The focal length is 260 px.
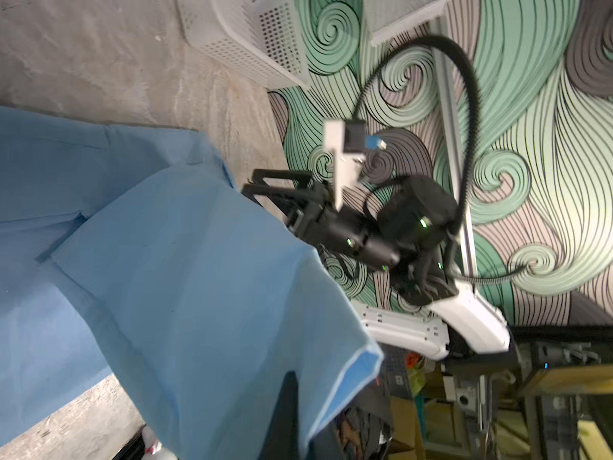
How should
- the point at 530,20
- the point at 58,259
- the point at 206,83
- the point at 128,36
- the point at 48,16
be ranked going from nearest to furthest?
the point at 58,259, the point at 48,16, the point at 128,36, the point at 206,83, the point at 530,20

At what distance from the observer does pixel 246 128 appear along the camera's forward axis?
1.914ft

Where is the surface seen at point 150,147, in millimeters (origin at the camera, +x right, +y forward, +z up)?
(-212, 343, 103)

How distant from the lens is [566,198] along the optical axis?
60.4 cm

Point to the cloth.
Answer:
(194, 298)

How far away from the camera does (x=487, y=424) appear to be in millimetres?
609

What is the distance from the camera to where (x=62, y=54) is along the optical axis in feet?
0.93

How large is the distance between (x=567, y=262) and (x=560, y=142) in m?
0.26

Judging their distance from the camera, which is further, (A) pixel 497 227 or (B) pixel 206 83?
(A) pixel 497 227

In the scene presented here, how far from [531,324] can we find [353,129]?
2.512 ft

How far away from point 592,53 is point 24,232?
92.0 centimetres

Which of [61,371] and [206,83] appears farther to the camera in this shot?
[206,83]

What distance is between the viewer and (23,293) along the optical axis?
0.698 feet

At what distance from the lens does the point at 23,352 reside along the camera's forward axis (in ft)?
0.68

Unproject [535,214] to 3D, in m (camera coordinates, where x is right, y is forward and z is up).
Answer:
(0.542, 0.632, 0.033)

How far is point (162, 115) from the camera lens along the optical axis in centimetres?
39.0

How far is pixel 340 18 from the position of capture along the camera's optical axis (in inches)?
25.84

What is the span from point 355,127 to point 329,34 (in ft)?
1.80
